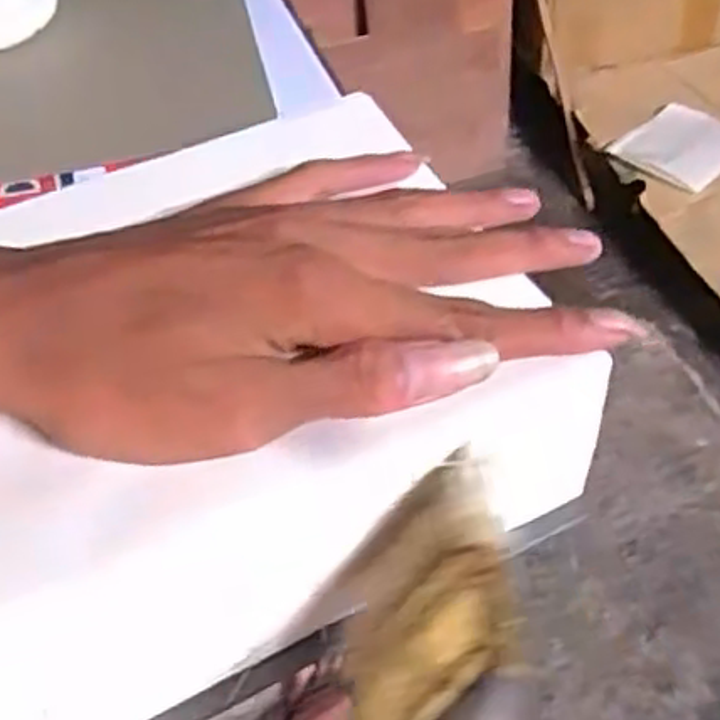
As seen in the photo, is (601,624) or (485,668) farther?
(601,624)

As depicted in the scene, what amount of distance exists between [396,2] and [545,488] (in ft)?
4.379

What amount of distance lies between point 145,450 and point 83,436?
1.7 cm

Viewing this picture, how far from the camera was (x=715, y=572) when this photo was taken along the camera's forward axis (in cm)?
120.7

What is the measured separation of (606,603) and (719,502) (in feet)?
0.696

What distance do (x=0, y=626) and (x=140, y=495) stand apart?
4.3cm

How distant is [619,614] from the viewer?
1.173m

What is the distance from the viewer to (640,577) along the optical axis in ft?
3.941

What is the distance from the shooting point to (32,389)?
0.270 metres

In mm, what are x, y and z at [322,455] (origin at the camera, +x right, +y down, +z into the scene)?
(-10, 25, 270)

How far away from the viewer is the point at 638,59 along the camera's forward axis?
1678mm

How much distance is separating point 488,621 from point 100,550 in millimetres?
95

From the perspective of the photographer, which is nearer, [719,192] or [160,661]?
[160,661]

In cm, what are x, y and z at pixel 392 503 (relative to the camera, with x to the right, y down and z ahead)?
(0.9, 3.9, 28.0)

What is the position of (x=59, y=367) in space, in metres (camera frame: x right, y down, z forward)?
(-0.076, 0.002, 0.265)

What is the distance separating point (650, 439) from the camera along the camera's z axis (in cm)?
132.3

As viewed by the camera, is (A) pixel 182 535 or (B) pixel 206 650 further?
(B) pixel 206 650

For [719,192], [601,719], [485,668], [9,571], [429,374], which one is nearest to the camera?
[485,668]

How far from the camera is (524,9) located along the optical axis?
1.645 meters

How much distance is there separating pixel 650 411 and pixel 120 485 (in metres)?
1.168

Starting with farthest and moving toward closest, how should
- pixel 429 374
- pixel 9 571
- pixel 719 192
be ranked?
pixel 719 192, pixel 429 374, pixel 9 571

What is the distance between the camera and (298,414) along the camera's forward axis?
271mm

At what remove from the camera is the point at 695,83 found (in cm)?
164.3
